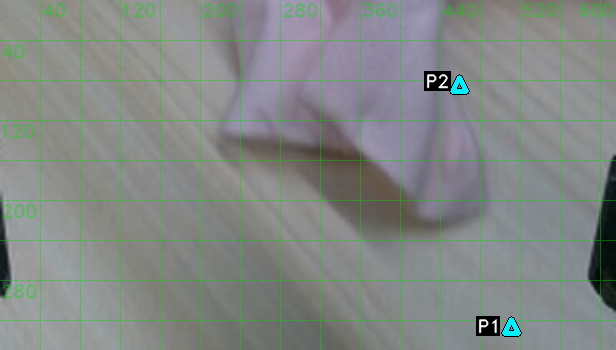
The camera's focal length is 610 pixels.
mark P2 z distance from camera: 191 mm
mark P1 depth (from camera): 171 mm
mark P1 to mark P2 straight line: 72 mm
